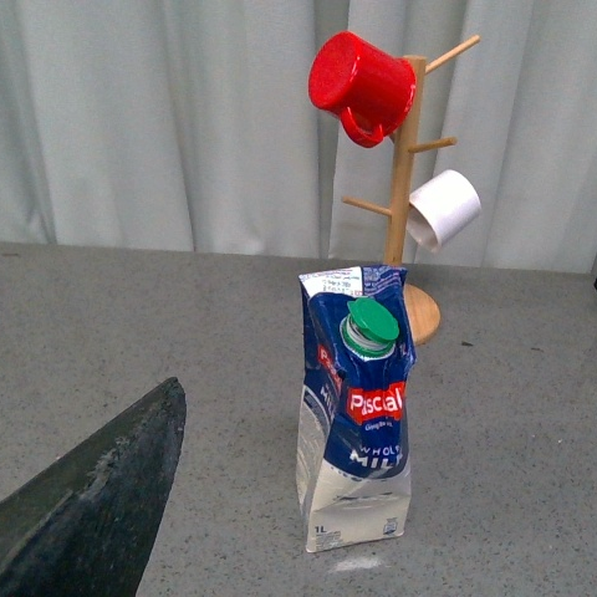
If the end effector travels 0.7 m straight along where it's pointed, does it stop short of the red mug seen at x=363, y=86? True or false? false
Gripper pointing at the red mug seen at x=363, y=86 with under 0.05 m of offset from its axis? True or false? true
